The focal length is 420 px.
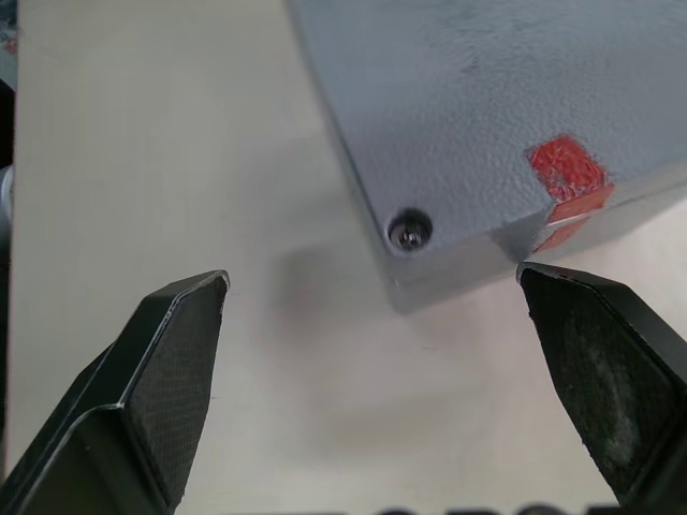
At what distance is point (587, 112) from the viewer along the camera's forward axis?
0.257 feet

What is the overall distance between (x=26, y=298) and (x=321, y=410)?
0.370 feet

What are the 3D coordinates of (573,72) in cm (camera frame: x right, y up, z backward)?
(4.5, 3.5, -8.1)

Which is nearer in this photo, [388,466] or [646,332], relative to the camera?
[646,332]

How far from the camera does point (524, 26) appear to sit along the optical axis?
8.7 centimetres

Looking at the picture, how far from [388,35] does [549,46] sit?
1.31 inches

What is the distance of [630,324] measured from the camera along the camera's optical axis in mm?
65

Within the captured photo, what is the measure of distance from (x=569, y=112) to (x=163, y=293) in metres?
0.084

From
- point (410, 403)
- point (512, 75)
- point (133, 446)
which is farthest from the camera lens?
point (410, 403)

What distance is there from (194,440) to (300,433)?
4.5cm

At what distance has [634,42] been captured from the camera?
0.082m

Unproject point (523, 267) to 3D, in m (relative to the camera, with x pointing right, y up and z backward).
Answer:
(0.042, -0.003, -0.097)

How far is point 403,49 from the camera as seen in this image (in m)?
0.089

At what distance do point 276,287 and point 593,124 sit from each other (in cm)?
9.4

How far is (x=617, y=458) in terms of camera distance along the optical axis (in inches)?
2.60

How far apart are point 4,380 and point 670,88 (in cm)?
20.0

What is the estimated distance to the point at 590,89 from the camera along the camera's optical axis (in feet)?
0.262

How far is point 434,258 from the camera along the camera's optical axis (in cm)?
8.2

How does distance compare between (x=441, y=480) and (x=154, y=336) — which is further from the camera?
(x=441, y=480)

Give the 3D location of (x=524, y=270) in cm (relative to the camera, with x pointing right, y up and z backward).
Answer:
(4.1, -0.4, -9.6)

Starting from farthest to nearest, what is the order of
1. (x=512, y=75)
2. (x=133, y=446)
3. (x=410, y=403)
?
(x=410, y=403)
(x=512, y=75)
(x=133, y=446)

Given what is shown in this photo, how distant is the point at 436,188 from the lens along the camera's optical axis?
0.078 m

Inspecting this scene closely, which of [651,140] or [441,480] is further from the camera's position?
[441,480]
